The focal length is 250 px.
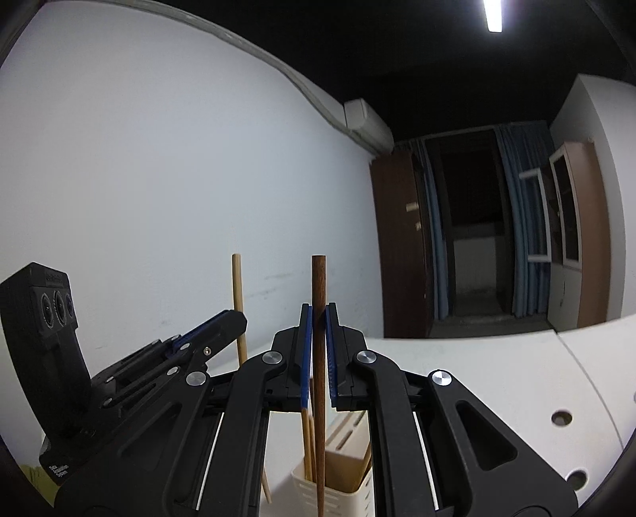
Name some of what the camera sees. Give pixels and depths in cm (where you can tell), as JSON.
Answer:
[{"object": "cream holder", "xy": [338, 487]}, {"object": "table", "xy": [477, 382], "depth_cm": 42.2}, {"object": "dark chopstick", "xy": [319, 302], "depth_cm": 11.5}]

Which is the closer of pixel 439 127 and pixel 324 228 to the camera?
pixel 324 228

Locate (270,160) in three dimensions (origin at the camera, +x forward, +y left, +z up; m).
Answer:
(1.123, 0.227, 0.446)

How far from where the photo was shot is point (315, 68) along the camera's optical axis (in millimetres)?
1509

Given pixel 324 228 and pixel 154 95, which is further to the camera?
pixel 324 228

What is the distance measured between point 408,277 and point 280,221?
1.390 m

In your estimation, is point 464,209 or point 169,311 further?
point 464,209

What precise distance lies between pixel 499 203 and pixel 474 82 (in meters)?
1.493

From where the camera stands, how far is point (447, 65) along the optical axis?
54.46 inches

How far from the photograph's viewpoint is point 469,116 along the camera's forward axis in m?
2.018

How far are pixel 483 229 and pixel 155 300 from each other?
11.201 feet

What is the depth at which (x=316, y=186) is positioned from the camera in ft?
4.695

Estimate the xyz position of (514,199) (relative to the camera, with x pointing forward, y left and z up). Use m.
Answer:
(1.982, -2.163, 0.572)

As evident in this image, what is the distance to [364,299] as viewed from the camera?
6.110 feet

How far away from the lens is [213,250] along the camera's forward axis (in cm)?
84.3

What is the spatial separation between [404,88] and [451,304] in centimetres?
251.2

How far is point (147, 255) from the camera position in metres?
0.631

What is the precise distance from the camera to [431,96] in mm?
1837
